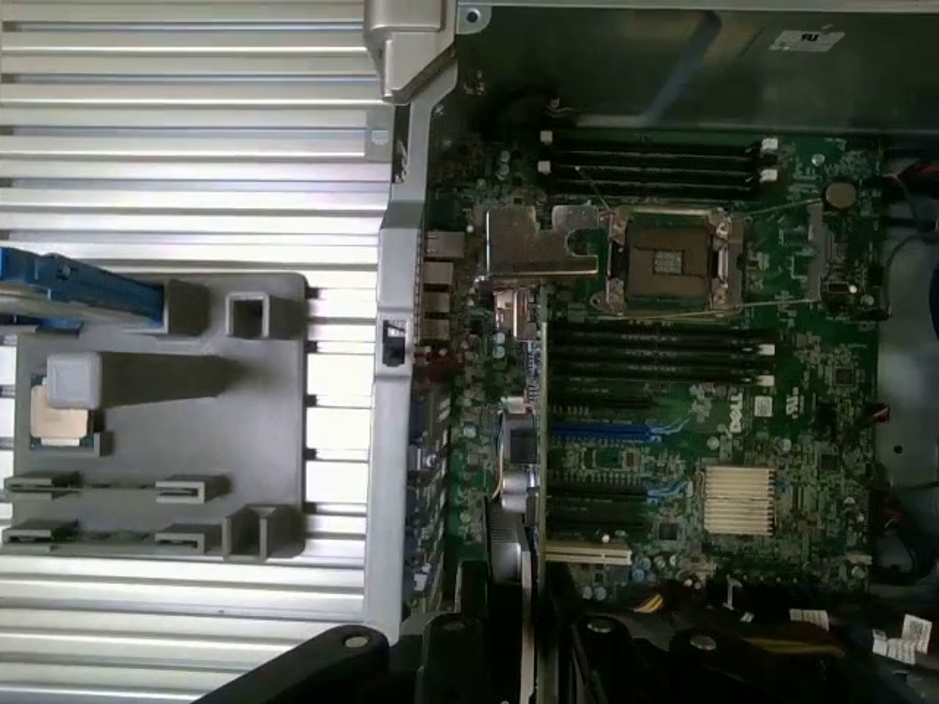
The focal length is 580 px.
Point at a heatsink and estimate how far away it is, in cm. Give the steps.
Location: (738, 492)
Endpoints: (704, 500), (773, 500)
Apparent span = 773 - 704 = 69 px
Physical span: about 4.6 cm
Distance from the camera = focal length * physical span / apparent span = 580 * 4.6 / 69 = 38.7 cm
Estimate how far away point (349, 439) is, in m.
0.42
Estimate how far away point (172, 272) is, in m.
0.43
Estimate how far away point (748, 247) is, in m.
0.39
